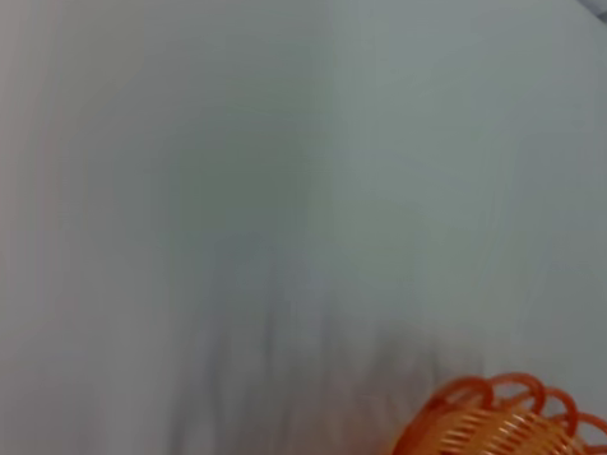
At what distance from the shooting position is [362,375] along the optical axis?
0.879 ft

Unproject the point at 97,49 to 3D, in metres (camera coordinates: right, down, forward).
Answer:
(-0.058, -0.050, 0.218)

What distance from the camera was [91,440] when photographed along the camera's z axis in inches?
7.55

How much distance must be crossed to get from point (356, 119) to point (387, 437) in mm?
117

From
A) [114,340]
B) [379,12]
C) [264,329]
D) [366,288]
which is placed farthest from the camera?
[379,12]

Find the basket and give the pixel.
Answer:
(510, 453)

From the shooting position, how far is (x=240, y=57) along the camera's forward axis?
258 millimetres

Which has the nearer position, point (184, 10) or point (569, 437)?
point (184, 10)

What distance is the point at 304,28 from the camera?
28.5 cm

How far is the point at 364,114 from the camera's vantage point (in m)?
0.300

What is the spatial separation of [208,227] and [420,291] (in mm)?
105

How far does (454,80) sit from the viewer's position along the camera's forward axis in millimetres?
355

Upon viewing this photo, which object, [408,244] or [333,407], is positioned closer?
[333,407]

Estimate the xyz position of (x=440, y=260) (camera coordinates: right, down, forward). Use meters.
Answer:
(0.056, 0.014, 0.317)

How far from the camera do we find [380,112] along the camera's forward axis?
308mm

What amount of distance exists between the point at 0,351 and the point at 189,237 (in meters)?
0.064

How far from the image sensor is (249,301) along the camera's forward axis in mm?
238

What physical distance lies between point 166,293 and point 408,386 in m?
0.109
